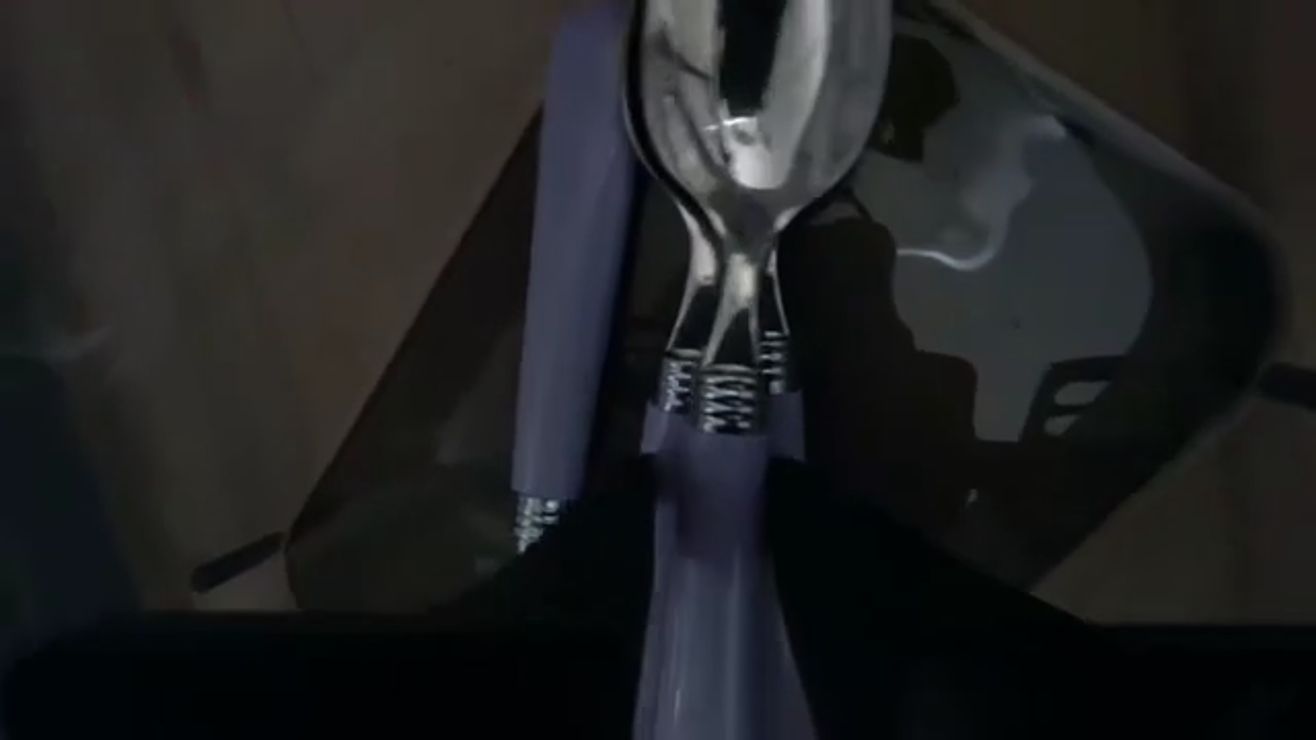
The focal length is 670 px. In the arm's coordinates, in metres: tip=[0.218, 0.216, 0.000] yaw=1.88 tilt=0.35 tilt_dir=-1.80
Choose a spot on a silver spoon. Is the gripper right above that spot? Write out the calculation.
Silver spoon: at (751, 124)
Spot straight below the gripper: (723, 492)
Error right in the picture ≈ 0.004 m
Error up in the picture ≈ 0.056 m
Picture right, in the arm's axes = (cos(yaw), sin(yaw)) = (cos(1.88), sin(1.88)) = (-0.304, 0.953)
Picture up, in the arm's axes = (-sin(yaw), cos(yaw)) = (-0.953, -0.304)
Move = error right × picture right + error up × picture up = 0.004 × (-0.304, 0.953) + 0.056 × (-0.953, -0.304) = (-0.055, -0.013) m
Goal = tip + move = (0.218, 0.216) + (-0.055, -0.013) = (0.163, 0.203) m
Distance to move = √((-0.055)² + (-0.013)²) = 0.057 m
Lined up (within 0.02 m)? 0.057 ≥ 0.02, so no
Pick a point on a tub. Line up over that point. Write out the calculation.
Tub: at (1070, 311)
Spot straight below the gripper: (723, 492)
Error right in the picture ≈ 0.052 m
Error up in the picture ≈ 0.029 m
Picture right, in the arm's axes = (cos(yaw), sin(yaw)) = (cos(1.88), sin(1.88)) = (-0.304, 0.953)
Picture up, in the arm's axes = (-sin(yaw), cos(yaw)) = (-0.953, -0.304)
Move = error right × picture right + error up × picture up = 0.052 × (-0.304, 0.953) + 0.029 × (-0.953, -0.304) = (-0.043, 0.041) m
Goal = tip + move = (0.218, 0.216) + (-0.043, 0.041) = (0.175, 0.257) m
Distance to move = √((-0.043)² + 0.041²) = 0.059 m
Lined up to begin with (within 0.02 m)? 0.059 ≥ 0.02, so no
